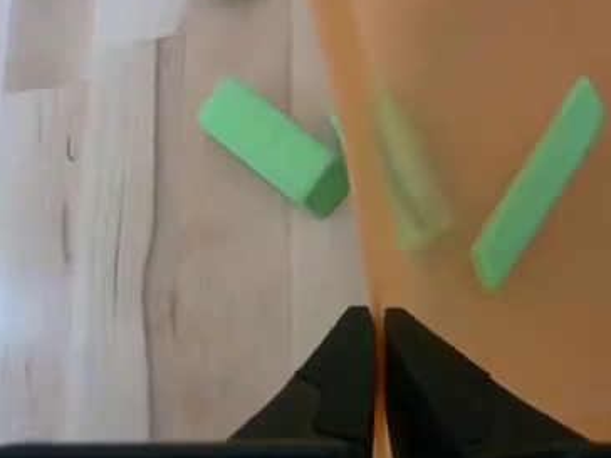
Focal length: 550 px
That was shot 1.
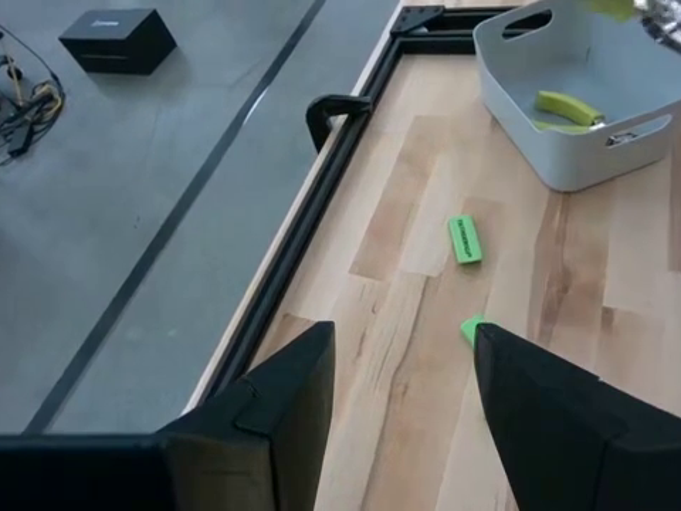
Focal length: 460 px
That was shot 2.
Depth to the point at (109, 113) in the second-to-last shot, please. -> 219 mm
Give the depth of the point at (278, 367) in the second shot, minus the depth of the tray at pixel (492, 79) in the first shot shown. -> -87 mm
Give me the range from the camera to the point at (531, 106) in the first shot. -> 164 mm
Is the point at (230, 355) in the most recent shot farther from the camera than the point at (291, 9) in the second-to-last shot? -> yep
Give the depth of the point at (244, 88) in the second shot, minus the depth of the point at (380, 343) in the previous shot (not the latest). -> 2134 mm
